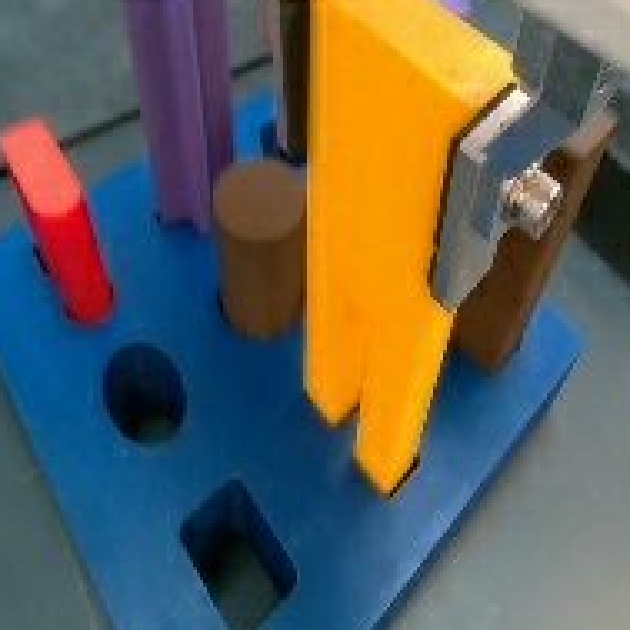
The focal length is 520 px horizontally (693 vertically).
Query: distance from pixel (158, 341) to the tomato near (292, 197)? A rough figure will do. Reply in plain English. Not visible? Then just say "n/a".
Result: n/a
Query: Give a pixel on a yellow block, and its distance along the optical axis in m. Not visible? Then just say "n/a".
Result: (381, 231), 0.15 m
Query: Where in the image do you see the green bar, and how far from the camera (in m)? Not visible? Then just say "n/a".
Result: n/a
